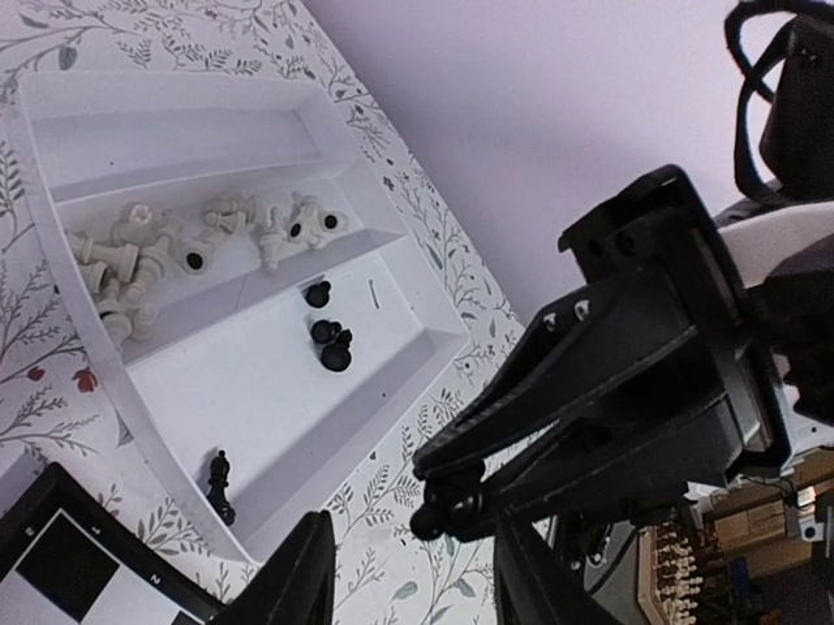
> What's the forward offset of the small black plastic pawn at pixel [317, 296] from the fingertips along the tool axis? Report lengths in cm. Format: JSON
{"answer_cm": 20.5}
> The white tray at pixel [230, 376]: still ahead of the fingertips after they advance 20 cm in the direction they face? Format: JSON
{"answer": false}
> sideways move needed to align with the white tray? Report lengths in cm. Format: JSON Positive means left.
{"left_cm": 10.0}
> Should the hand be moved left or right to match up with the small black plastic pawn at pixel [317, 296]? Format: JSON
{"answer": "left"}
